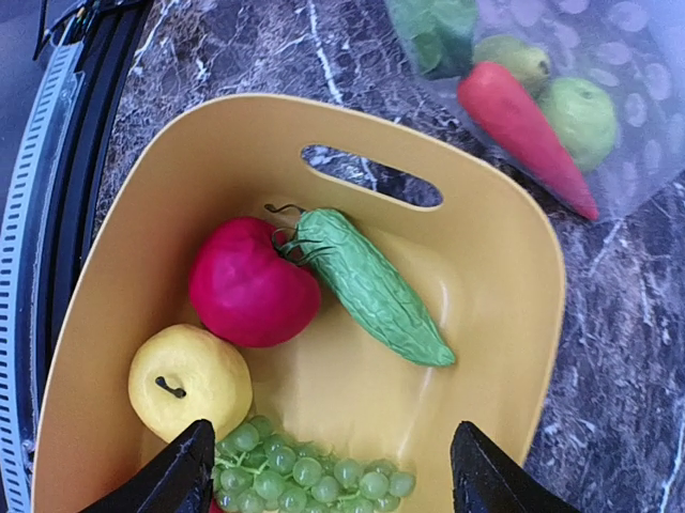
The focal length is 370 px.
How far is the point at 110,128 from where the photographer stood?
285 mm

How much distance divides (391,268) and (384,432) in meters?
0.115

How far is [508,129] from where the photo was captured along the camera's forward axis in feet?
0.691

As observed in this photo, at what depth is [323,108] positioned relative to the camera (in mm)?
158

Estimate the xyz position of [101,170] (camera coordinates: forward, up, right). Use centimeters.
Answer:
(27.6, 7.7, -20.6)

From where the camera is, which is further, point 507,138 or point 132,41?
point 132,41

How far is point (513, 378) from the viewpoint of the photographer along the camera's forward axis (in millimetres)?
157

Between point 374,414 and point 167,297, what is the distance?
6.20 inches

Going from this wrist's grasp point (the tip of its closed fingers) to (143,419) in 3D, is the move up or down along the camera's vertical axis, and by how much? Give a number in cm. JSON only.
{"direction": "down", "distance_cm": 3.8}

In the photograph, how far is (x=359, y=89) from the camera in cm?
29.4

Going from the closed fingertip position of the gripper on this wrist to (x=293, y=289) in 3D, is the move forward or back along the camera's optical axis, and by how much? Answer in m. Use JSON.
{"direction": "forward", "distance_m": 0.107}

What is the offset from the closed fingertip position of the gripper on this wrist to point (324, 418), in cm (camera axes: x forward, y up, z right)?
(14.4, -6.0, -0.6)

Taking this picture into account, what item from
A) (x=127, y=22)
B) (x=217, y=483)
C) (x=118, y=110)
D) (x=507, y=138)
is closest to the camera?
(x=217, y=483)

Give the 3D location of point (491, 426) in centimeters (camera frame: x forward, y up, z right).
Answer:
(15.8, -8.5, 7.9)

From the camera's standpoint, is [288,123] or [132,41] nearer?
[288,123]

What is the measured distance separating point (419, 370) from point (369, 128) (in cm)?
16.6

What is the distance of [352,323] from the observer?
25.1 cm

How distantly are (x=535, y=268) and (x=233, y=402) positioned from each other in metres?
0.170

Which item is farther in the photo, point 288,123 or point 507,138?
point 507,138

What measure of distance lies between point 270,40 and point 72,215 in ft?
0.799

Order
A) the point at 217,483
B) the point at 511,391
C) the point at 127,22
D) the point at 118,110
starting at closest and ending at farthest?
the point at 511,391, the point at 217,483, the point at 118,110, the point at 127,22

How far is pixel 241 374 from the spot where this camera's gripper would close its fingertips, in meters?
0.117

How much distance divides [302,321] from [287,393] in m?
0.067

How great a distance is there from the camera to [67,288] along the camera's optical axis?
0.829 feet

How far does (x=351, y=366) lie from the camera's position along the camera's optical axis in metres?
0.245

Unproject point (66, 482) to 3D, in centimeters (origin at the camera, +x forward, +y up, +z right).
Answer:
(13.8, -12.4, -14.7)

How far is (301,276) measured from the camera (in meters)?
0.207
